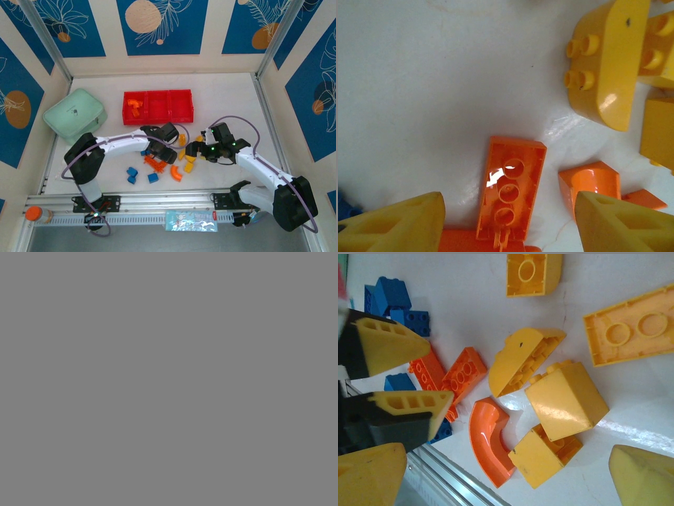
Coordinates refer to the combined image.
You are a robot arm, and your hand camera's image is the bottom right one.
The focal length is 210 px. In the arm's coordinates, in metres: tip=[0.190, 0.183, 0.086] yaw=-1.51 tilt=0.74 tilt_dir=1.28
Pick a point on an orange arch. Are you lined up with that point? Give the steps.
Orange arch: at (487, 443)
Going straight down, the gripper lands at: (555, 421)
Gap right in the image ~ -0.078 m
Gap up in the image ~ -0.053 m
Image right, in the arm's axes = (cos(yaw), sin(yaw)) = (cos(-1.51), sin(-1.51)) = (0.061, -0.998)
Image up, in the arm's axes = (-sin(yaw), cos(yaw)) = (0.998, 0.061)
Move = gap right * image right + gap up * image up = -0.078 * (0.061, -0.998) + (-0.053) * (0.998, 0.061) = (-0.058, 0.075) m
Target = tip + move = (0.190, 0.183) + (-0.058, 0.075) = (0.132, 0.258) m
Distance to move = sqrt((-0.058)**2 + 0.075**2) = 0.095 m
Lined up (within 0.02 m)? 0.095 >= 0.02, so no
